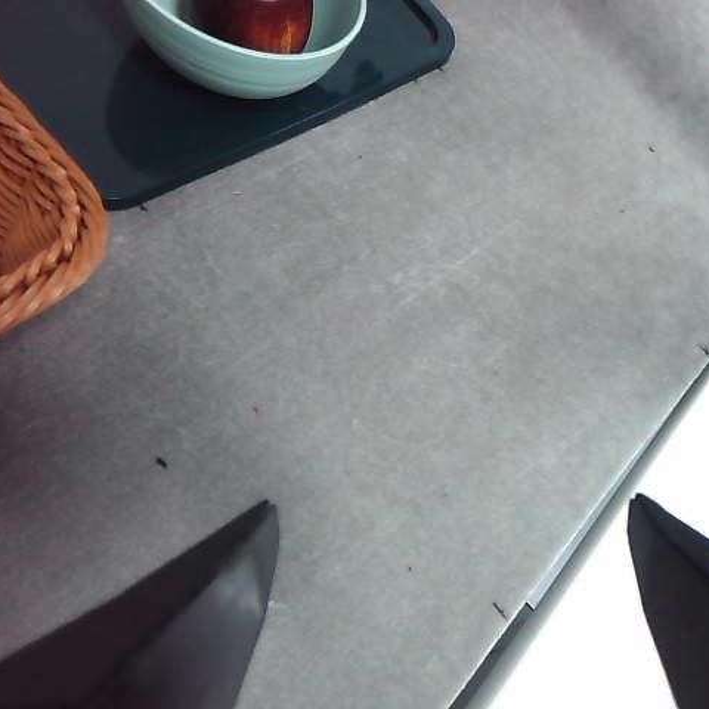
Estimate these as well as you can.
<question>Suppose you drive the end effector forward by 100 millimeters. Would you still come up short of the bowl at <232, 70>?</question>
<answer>Yes.</answer>
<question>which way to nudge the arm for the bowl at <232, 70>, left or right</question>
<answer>Left.</answer>
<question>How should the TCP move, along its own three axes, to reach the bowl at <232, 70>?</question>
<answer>105 millimeters left / 86 millimeters up / 234 millimeters forward.</answer>
